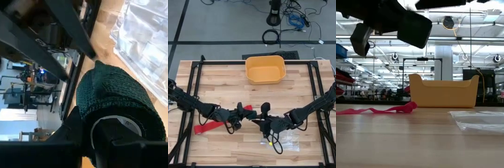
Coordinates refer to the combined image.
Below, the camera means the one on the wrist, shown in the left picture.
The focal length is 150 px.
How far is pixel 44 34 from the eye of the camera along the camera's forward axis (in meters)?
0.495

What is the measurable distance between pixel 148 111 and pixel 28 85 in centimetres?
436.5

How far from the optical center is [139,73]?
0.309 m

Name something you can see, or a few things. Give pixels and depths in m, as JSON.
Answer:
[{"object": "dark green textured fabric roll", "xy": [119, 101], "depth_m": 0.087}]

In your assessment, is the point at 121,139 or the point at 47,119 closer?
the point at 121,139

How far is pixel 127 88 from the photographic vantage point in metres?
0.097

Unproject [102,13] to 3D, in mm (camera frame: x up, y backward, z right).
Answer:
(215, -466, 57)

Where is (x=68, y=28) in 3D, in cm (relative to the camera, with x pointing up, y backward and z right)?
(4.5, -12.3, -1.3)

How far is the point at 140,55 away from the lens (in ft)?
1.016

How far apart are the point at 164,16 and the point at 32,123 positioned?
15.386ft

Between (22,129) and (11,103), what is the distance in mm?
845

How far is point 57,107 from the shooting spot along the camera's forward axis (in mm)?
4257

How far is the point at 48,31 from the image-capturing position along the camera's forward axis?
1.636 ft

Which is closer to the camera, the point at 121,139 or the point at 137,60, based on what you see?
the point at 121,139

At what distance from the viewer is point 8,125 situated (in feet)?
14.011

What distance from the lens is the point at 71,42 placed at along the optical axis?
1.819 ft

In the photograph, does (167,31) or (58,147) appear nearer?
(58,147)

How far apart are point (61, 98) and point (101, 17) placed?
47.0 centimetres
